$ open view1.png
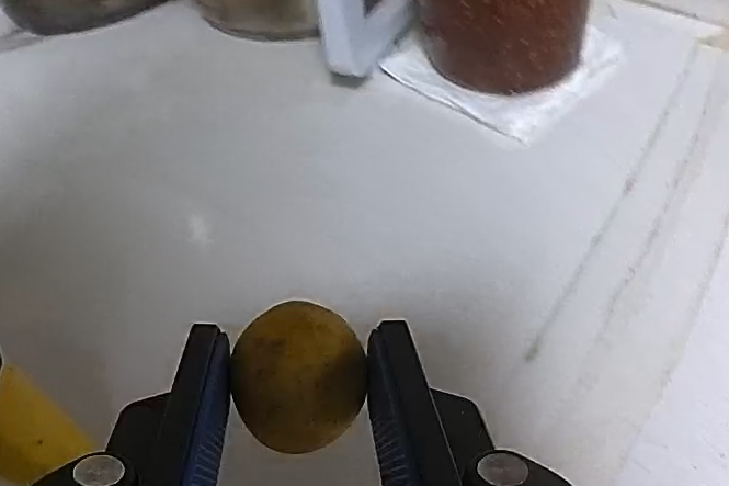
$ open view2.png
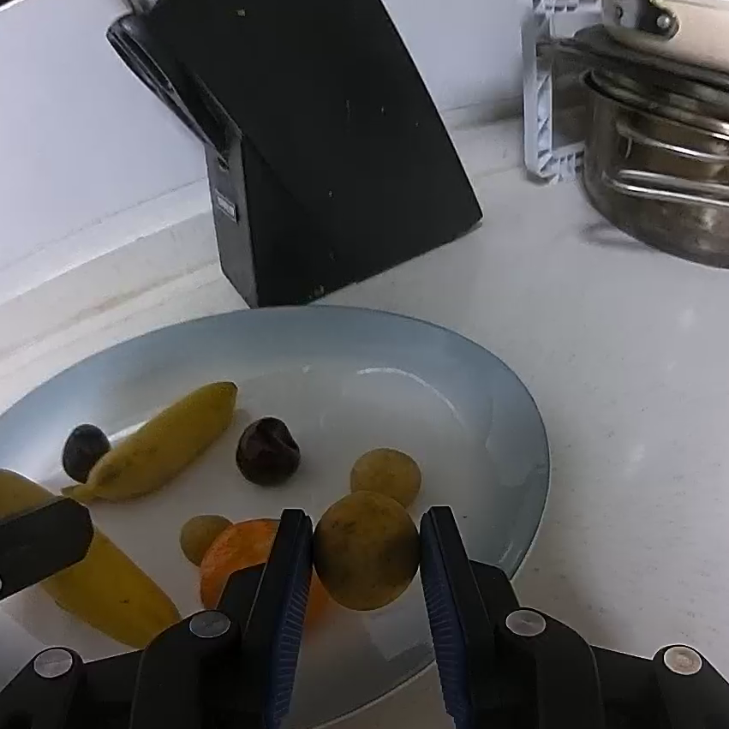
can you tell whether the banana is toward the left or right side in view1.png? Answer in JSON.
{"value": "left"}
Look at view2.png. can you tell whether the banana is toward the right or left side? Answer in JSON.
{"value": "left"}
